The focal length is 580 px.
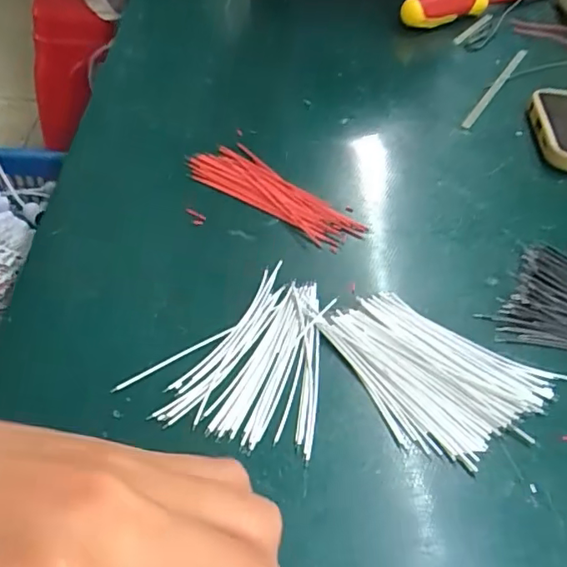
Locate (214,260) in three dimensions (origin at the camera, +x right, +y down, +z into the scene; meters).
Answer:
(-0.034, -0.011, 0.284)

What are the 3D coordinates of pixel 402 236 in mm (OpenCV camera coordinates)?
(64, -25, 317)

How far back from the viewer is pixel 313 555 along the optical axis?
7.67 inches

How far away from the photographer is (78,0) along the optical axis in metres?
1.11

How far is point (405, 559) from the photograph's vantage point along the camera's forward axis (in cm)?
19.8

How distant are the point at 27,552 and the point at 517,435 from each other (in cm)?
19.0

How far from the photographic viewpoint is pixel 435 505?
0.699ft

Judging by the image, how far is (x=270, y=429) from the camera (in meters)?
0.23

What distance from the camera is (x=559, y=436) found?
0.24m

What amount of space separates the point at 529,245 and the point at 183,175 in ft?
0.63

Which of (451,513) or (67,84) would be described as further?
(67,84)

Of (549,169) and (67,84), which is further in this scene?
(67,84)

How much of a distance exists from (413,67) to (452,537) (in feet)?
1.15

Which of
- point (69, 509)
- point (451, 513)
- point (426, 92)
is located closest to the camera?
point (69, 509)

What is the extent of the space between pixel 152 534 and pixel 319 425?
0.11m

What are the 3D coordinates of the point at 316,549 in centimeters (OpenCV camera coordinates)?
(1.1, 9.2, 19.6)

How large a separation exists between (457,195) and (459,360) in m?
0.12

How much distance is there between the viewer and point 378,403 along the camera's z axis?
24.0 centimetres

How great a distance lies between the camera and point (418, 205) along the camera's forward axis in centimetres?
33.6

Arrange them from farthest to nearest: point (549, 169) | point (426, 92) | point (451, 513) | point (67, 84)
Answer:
point (67, 84) > point (426, 92) > point (549, 169) > point (451, 513)

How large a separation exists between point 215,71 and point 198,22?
6.5 centimetres

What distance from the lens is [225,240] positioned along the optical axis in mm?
296

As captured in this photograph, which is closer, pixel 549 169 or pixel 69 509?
pixel 69 509
